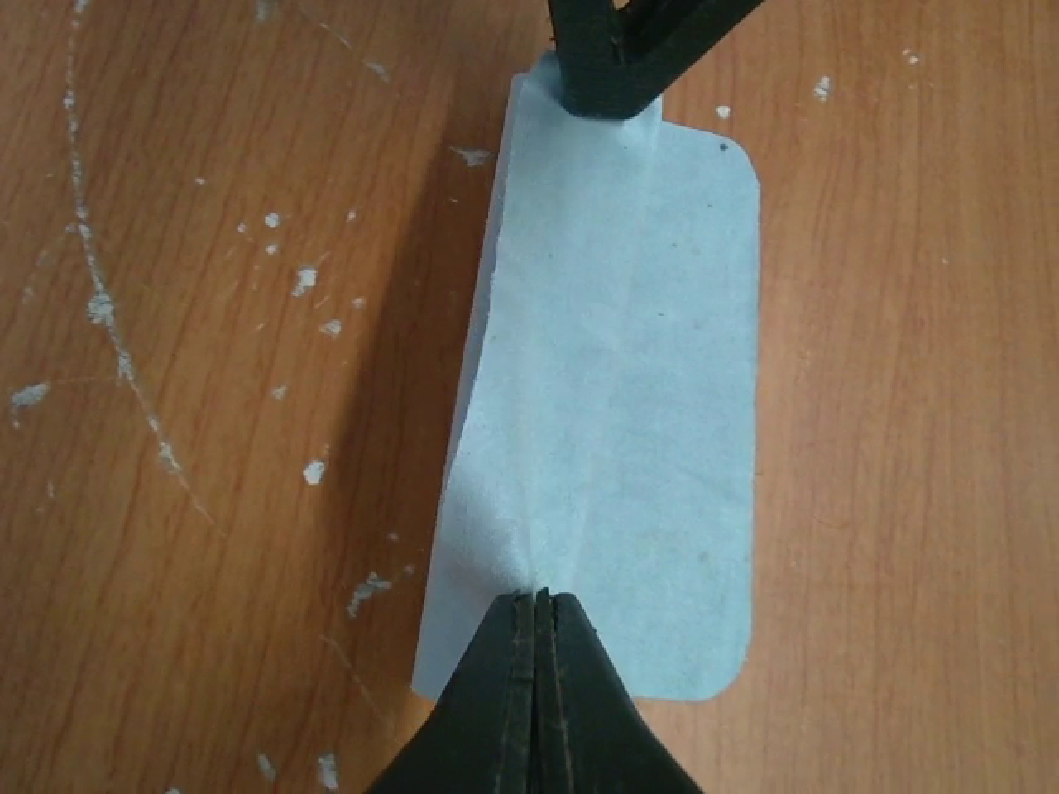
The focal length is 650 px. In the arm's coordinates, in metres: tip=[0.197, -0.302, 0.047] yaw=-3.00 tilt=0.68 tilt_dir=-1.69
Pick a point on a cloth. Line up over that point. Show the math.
Cloth: at (662, 381)
Where the gripper would land: (495, 609)
Gap right in the image ≈ 0.037 m
Gap up in the image ≈ 0.048 m
Image right, in the arm's axes = (cos(yaw), sin(yaw)) = (cos(-3.00), sin(-3.00)) = (-0.990, -0.141)
Image up, in the arm's axes = (-sin(yaw), cos(yaw)) = (0.141, -0.990)
Move = gap right · image right + gap up · image up = 0.037 · (-0.990, -0.141) + 0.048 · (0.141, -0.990) = (-0.030, -0.053) m
Target = tip + move = (0.197, -0.302) + (-0.030, -0.053) = (0.167, -0.355) m
Length of the move = √((-0.030)² + (-0.053)²) = 0.061 m
Already lined up (within 0.02 m)? 0.061 ≥ 0.02, so no
